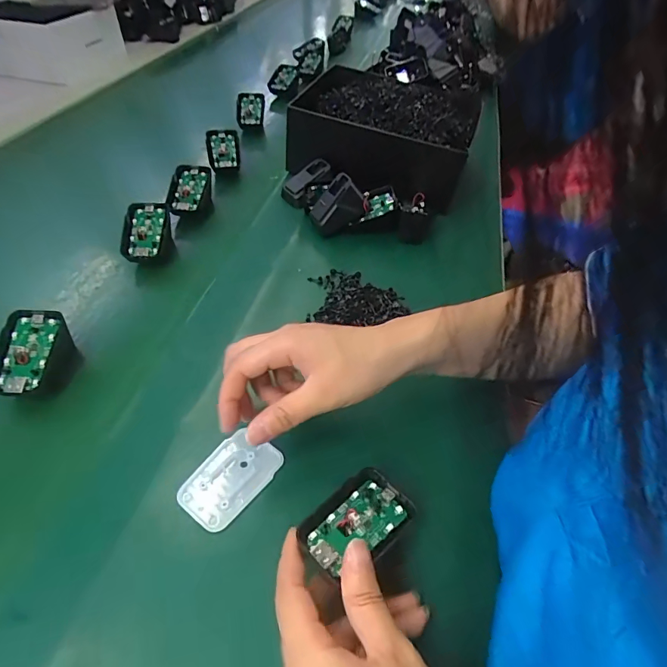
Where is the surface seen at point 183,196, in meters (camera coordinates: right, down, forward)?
(-0.177, -0.162, 0.499)

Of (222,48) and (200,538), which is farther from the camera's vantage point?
(222,48)

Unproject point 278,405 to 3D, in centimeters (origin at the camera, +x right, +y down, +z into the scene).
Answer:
(-3.5, 4.6, 27.0)

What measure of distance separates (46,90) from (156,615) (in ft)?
2.884

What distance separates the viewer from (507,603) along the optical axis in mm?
210

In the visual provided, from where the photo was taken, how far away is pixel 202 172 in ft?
1.681

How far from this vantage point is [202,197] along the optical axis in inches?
19.83

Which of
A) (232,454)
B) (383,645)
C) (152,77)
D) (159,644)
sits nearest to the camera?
(383,645)

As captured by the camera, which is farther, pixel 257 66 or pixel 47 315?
pixel 257 66

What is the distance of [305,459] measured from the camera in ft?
1.031

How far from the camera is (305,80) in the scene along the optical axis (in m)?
0.834

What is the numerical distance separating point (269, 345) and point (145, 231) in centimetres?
25.9

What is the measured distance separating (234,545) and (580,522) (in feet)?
0.652

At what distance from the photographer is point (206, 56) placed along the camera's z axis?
1.019 m

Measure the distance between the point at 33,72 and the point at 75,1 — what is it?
0.693 feet

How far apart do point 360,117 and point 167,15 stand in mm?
692

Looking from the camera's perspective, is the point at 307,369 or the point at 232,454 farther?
the point at 232,454

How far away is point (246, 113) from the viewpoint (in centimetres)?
67.2

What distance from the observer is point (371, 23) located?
1216 mm

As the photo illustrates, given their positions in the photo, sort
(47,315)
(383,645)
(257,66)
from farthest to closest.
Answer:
(257,66), (47,315), (383,645)

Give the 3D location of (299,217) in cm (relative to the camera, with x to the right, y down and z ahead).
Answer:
(-4.3, -14.4, 52.5)

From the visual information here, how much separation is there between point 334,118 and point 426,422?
39.5 cm

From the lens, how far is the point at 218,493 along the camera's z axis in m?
0.289
